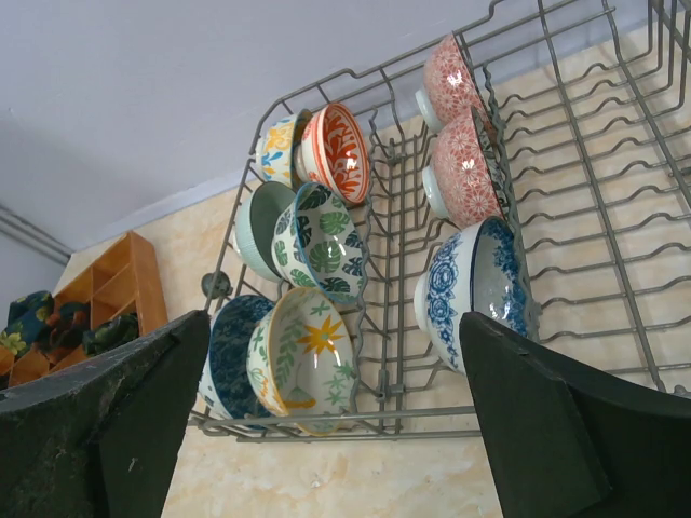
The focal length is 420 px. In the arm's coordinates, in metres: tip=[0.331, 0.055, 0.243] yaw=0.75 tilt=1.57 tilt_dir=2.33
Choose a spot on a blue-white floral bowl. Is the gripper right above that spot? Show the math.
Blue-white floral bowl: at (471, 275)
Spot straight below the gripper: (491, 467)
Error right in the picture ≈ 0.035 m, after correcting for the viewing angle (in raw pixels, the point is left of the landing spot)
Error up in the picture ≈ 0.073 m
Picture right, in the arm's axes = (cos(yaw), sin(yaw)) = (cos(0.75), sin(0.75)) = (0.732, 0.682)
Picture up, in the arm's axes = (-sin(yaw), cos(yaw)) = (-0.682, 0.732)
Move = error right * picture right + error up * picture up = 0.035 * (0.732, 0.682) + 0.073 * (-0.682, 0.732) = (-0.024, 0.077) m
Target = tip + move = (0.331, 0.055) + (-0.024, 0.077) = (0.307, 0.132) m
Length of the move = sqrt((-0.024)^2 + 0.077^2) = 0.081 m
Lined up (within 0.02 m)? 0.081 >= 0.02, so no
